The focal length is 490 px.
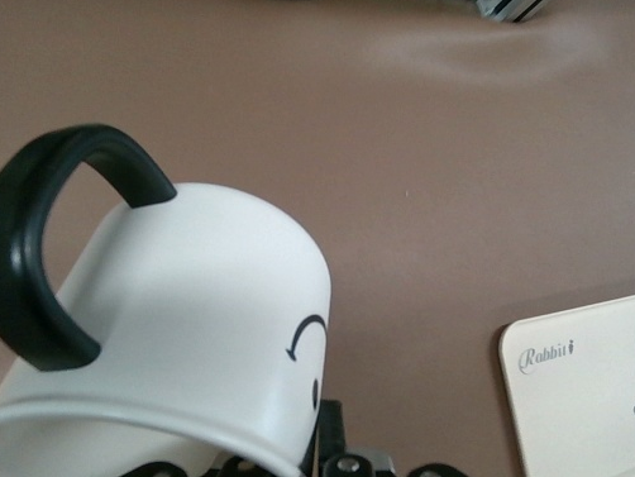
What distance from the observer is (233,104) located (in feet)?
1.646

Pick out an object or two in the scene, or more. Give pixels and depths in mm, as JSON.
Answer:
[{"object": "cup", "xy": [172, 344], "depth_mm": 123}]

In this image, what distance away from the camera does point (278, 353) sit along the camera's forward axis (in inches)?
5.37

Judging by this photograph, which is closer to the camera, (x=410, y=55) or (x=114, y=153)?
(x=114, y=153)

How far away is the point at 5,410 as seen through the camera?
112mm

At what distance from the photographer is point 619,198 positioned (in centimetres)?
64.4

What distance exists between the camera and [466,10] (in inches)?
24.58

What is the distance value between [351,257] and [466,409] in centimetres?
20.4

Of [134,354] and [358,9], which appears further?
[358,9]

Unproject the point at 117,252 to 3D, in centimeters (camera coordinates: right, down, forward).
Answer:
(-5.7, 0.4, 14.1)

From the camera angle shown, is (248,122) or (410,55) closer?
(248,122)

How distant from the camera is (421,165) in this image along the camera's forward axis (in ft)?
1.825

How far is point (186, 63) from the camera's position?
496 mm

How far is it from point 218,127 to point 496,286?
35.0 centimetres

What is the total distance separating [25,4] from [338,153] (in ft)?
1.040

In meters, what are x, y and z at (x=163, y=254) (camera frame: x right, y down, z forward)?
(-0.043, 0.005, 0.139)

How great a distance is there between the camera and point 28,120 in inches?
17.29

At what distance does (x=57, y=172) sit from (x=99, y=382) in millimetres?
48
